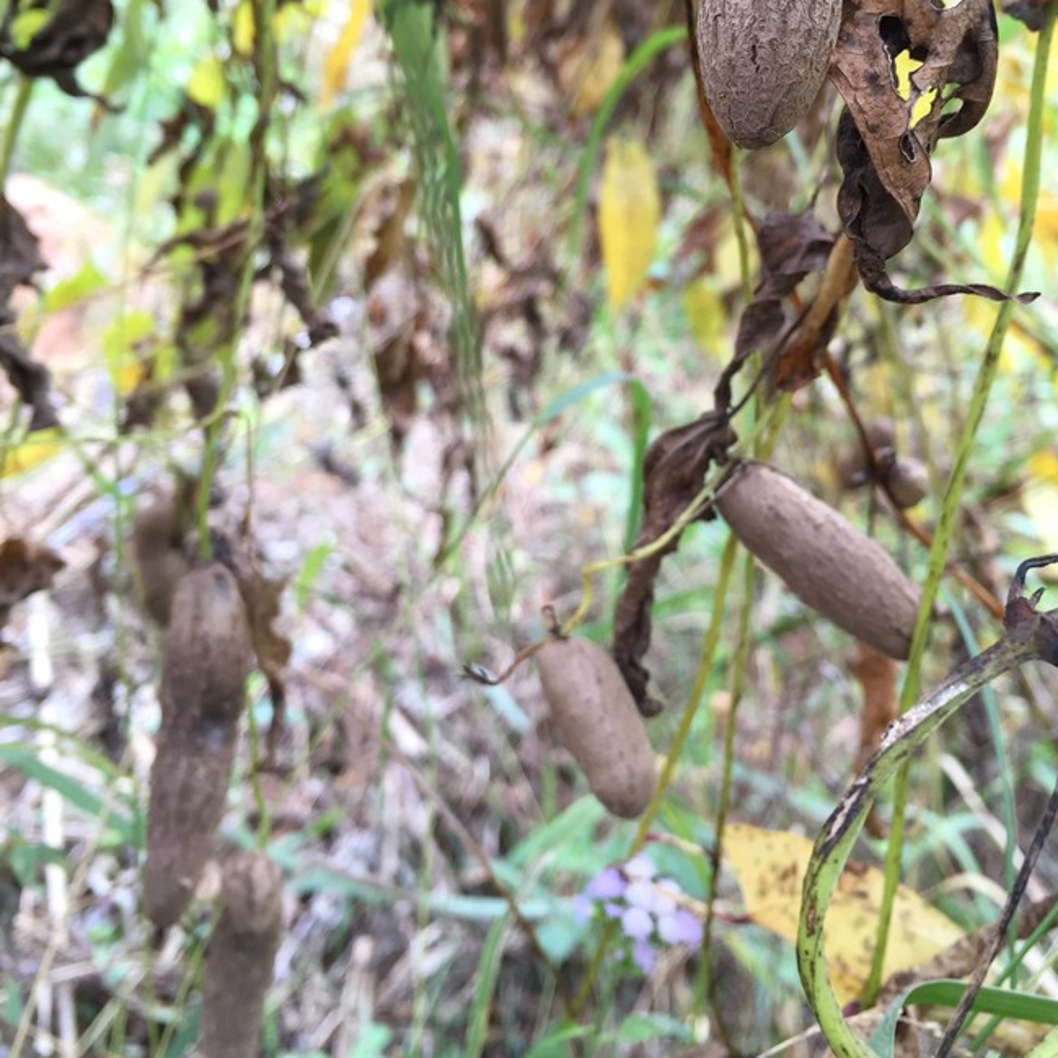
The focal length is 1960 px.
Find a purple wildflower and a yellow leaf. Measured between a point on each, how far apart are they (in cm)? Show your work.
Purple wildflower: at (641, 908), depth ≈ 49.8 cm
Yellow leaf: at (845, 913), depth ≈ 44.6 cm
Difference across the image ≈ 4.7 cm
Depth difference = 49.8 − 44.6 = 5.2 cm
Distance = √(difference across the image² + depth difference²) = √(4.7² + 5.2²) = 7.0 cm
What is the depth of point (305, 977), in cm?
67.6
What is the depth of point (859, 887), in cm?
45.1
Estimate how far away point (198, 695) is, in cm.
43.8
